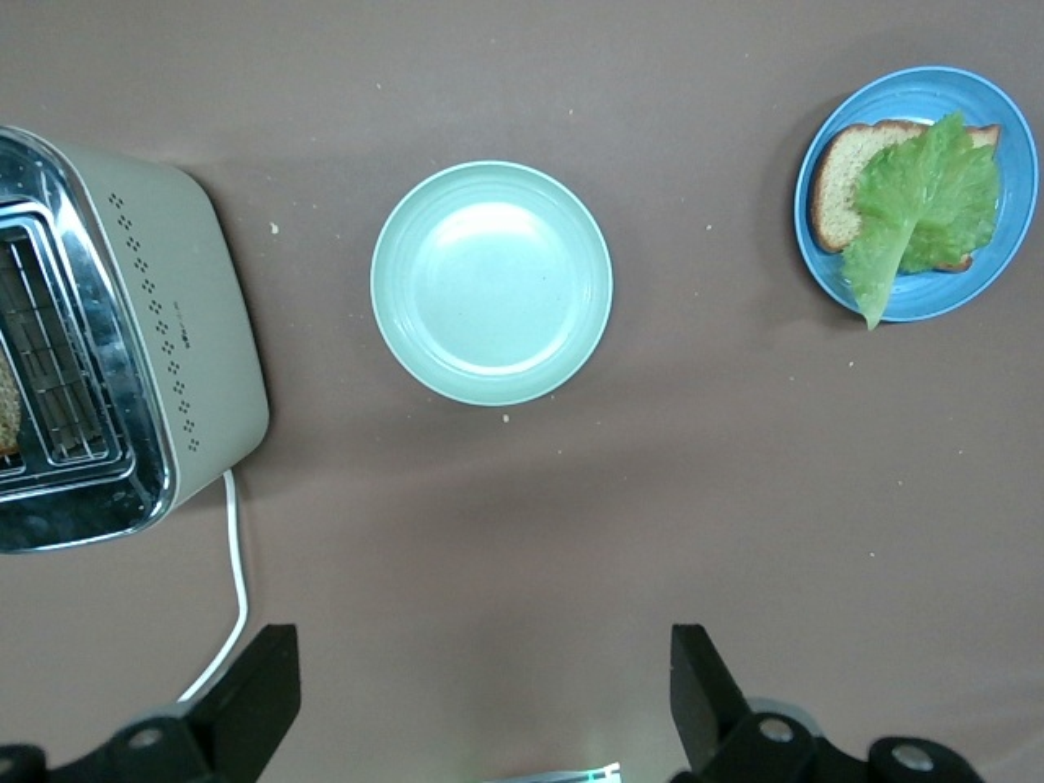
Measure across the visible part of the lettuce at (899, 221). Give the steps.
Actual span ≈ 14.4 cm
Edges: (843, 263), (993, 152)
Span in pixels = √((993 − 843)² + (263 − 152)²) = 187 px
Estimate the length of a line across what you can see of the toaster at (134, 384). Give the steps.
Actual span ≈ 24.9 cm
Edges: (134, 159), (134, 530)
Span in pixels = 530 − 159 = 371 px
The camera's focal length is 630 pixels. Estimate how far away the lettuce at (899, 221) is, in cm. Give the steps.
Distance = focal length × actual span / span in pixels = 630 × 14.4 / 187 = 48.5 cm
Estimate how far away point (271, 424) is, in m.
0.565
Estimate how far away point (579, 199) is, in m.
0.526
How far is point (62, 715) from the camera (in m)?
0.630
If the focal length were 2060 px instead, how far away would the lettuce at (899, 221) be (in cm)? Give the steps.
Distance = focal length × actual span / span in pixels = 2060 × 14.4 / 187 = 158.6 cm
